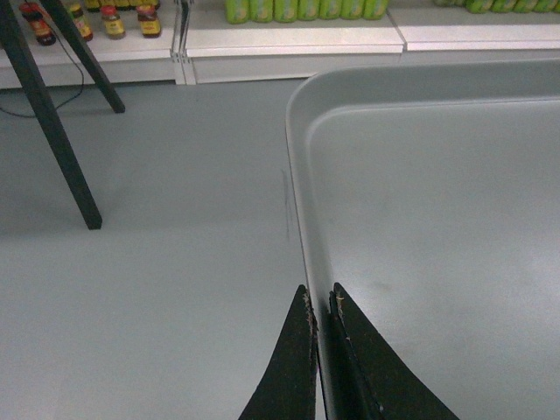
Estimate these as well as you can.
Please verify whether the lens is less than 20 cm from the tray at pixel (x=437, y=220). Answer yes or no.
yes
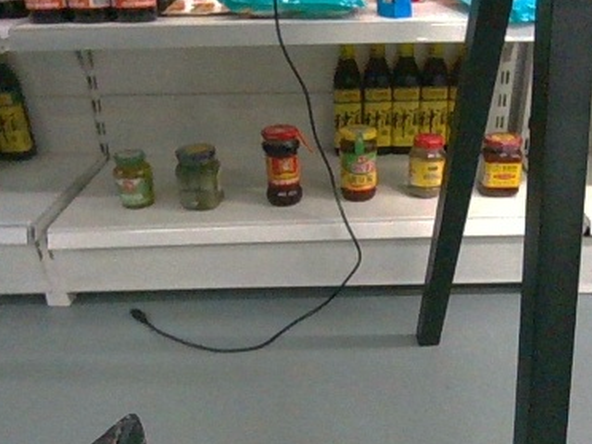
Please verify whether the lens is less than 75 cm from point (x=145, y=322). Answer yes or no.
no
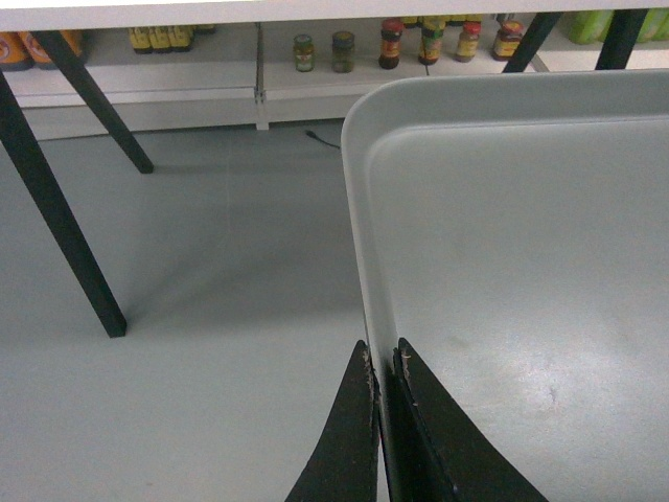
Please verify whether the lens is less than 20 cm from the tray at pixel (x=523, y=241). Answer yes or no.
yes
